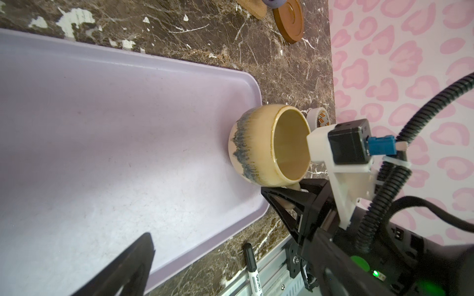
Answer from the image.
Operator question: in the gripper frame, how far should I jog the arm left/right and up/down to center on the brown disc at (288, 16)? right: 13.0 cm / up: 16.4 cm
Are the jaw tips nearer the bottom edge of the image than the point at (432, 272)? no
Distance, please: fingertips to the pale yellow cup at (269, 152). approx. 10.2 cm
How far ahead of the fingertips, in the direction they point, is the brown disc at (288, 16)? approx. 37.3 cm
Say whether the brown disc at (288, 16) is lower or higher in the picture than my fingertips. higher
